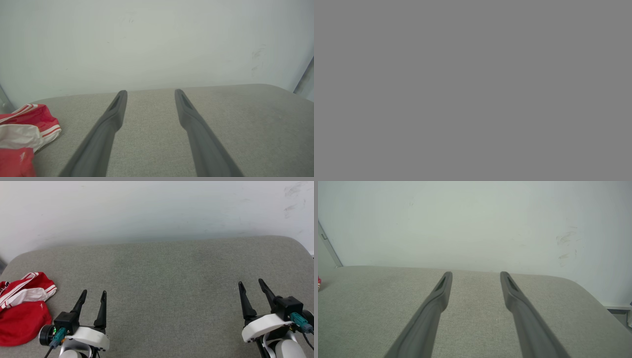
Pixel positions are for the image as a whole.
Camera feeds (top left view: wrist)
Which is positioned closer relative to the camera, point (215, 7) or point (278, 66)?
point (215, 7)

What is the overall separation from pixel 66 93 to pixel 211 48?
0.792 metres

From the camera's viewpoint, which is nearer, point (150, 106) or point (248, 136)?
point (248, 136)

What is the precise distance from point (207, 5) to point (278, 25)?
468 mm

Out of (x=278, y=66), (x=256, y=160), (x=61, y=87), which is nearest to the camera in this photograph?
(x=256, y=160)

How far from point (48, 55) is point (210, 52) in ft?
2.579

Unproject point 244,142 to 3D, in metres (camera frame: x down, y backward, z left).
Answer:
(0.126, -0.250, -0.191)

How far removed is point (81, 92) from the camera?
2.027ft

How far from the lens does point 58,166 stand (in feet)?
0.657

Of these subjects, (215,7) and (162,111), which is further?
(215,7)

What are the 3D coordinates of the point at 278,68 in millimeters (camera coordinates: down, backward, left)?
(-106, -771, -832)

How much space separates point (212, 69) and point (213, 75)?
43 mm

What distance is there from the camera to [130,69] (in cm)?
60.9

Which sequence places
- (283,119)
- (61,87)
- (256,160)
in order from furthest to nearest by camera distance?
(61,87)
(283,119)
(256,160)

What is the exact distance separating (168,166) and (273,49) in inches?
36.53

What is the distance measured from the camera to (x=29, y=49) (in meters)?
0.496

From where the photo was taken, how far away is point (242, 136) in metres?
0.264

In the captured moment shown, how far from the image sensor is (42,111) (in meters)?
0.251

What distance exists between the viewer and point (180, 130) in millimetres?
276

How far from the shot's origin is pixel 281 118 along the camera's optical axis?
12.64 inches

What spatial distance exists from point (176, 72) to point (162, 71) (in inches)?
2.92

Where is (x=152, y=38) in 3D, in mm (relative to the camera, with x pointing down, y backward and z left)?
(-215, -564, 13)

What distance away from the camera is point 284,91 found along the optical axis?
500 mm
